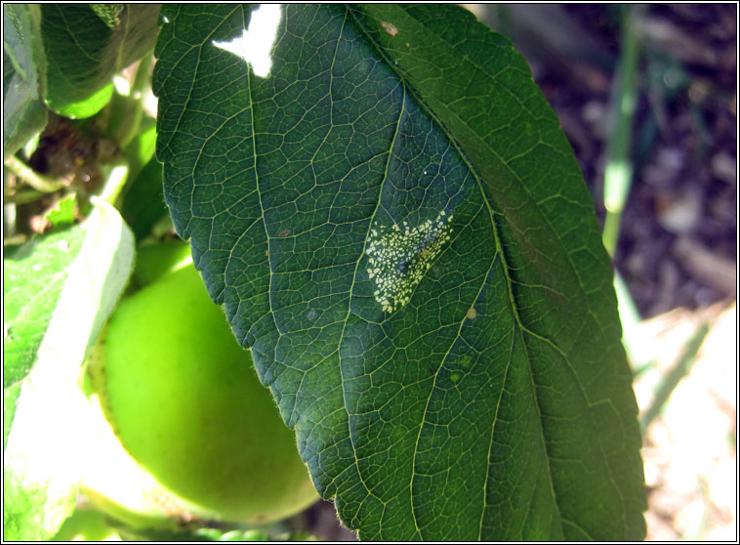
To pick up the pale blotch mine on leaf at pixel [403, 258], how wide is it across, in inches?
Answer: 0.4 in
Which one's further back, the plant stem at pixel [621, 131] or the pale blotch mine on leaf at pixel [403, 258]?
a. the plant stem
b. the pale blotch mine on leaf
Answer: a.
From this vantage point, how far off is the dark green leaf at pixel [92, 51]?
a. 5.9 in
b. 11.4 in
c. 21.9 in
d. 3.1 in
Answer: a.
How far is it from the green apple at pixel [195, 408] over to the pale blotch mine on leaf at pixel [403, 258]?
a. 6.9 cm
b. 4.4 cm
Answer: b.
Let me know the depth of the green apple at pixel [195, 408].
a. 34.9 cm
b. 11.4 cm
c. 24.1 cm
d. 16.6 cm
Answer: d.
